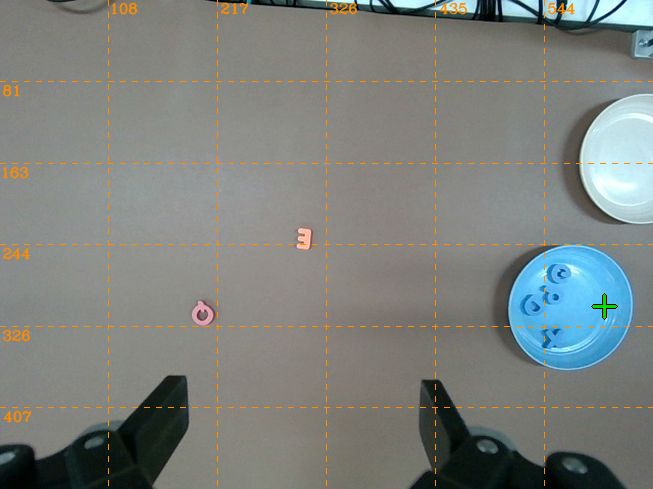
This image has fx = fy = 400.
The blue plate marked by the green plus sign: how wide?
200 mm

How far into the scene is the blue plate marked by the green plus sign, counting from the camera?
634 mm

